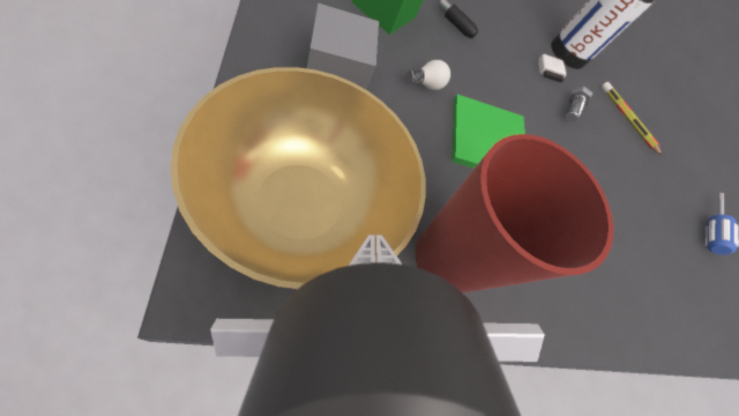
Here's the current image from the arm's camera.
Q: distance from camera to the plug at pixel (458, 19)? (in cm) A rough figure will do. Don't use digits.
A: Thirty-seven centimetres
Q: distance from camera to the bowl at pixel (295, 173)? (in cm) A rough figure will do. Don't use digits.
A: Twenty-five centimetres
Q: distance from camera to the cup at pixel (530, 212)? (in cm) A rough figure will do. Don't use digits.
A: Twenty-two centimetres
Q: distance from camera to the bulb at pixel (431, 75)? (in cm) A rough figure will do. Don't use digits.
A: Thirty-one centimetres
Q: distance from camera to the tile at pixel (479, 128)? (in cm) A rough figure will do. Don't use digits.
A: Thirty-two centimetres
